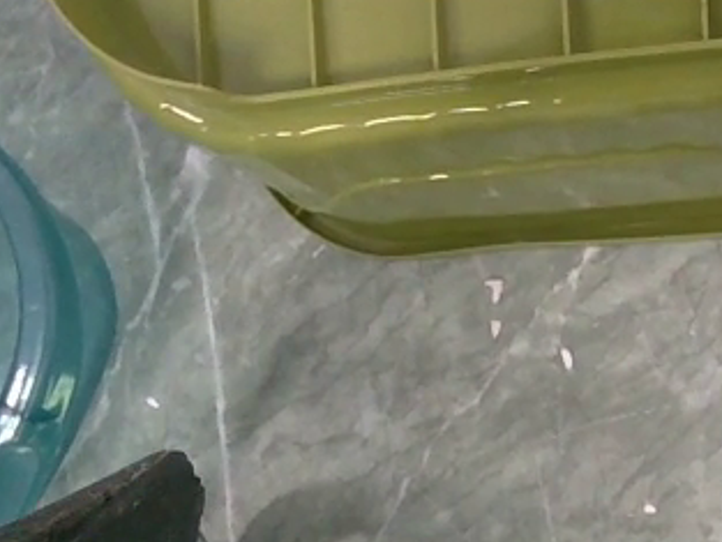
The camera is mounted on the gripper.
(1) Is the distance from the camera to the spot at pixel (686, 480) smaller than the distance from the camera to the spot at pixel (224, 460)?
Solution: Yes
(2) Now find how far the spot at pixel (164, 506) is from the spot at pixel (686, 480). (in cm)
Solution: Roughly 25.7 centimetres
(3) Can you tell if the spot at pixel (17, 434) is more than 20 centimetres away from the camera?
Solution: Yes
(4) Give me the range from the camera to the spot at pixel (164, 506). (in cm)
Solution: Roughly 13.5 centimetres
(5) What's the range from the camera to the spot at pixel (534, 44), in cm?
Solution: Roughly 21.9 centimetres
